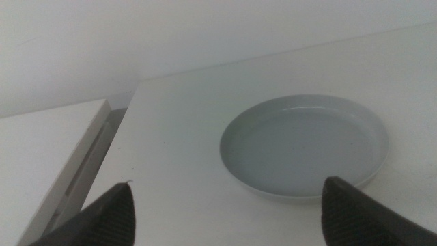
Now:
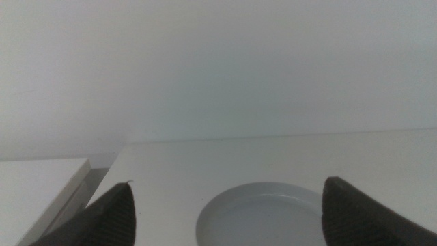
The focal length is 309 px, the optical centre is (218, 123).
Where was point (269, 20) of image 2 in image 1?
out of view
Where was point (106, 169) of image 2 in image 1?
[126, 108]
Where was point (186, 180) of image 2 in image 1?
[205, 107]
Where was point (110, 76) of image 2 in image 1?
[108, 9]
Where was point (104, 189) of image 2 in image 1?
[125, 126]
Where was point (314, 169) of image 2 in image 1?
[340, 76]
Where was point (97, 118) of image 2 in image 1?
[106, 57]
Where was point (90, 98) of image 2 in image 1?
[93, 36]
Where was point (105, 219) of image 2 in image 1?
on the gripper
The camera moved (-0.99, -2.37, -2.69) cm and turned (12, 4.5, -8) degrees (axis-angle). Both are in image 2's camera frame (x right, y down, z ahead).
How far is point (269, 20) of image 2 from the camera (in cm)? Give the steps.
In image 1: out of view, so can't triangulate
Depth ≈ 56.7 cm
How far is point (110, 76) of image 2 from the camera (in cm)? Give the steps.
In image 1: (108, 9)
Lens distortion: small
Corrected for the turn = (108, 9) rotated by (-12, -4.5, 8) degrees = (99, 61)
Disparity in y = 61 - 76 = -15 px
Pixels from centre = 61 - 123 = -62 px
Depth = (focal length · move down - pixels from centre · move ahead) / disparity = (309 · (-2.37) - (-62) · (-2.69)) / (-15) = (-732.33 - 166.78) / (-15) = -899.11 / (-15) = 59.9 cm
